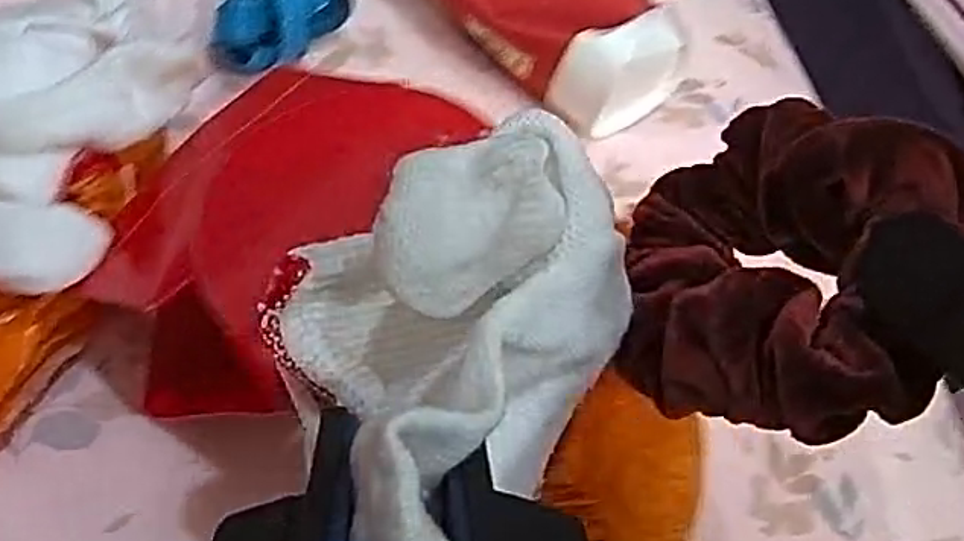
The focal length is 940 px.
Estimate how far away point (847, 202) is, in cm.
15.0
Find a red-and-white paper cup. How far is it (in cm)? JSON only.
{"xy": [548, 6], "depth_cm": 29.6}
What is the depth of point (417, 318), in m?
0.12
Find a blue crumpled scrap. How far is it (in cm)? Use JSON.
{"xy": [275, 14], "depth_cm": 27.6}
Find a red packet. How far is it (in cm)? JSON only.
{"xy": [275, 204], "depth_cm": 19.3}
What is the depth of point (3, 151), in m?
0.19
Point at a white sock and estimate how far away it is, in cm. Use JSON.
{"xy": [485, 266], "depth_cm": 12.4}
